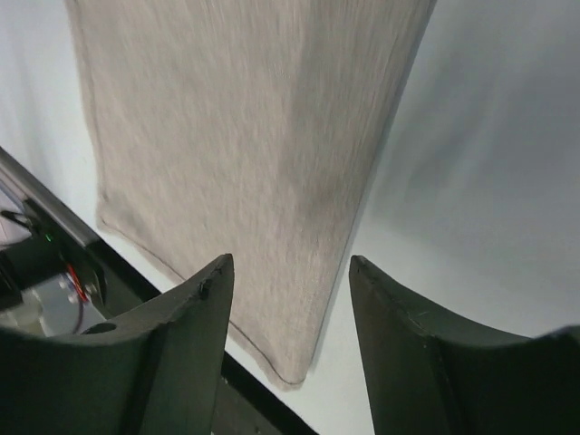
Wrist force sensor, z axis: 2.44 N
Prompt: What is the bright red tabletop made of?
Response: The tabletop is white, not red.

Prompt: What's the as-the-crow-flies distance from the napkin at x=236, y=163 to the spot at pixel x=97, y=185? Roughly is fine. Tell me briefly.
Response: Measured point to point, the napkin at x=236, y=163 and the spot at pixel x=97, y=185 are 8in apart.

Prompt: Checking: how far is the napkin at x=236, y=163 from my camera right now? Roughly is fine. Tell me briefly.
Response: The napkin at x=236, y=163 is at a depth of 9in.

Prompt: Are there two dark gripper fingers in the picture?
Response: Yes, there are.

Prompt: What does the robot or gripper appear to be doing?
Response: It seems to be about to handle the fabric lying on the table, perhaps to fold or move it.

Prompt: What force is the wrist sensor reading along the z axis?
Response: The wrist sensor reads 2.44 N along the z axis.

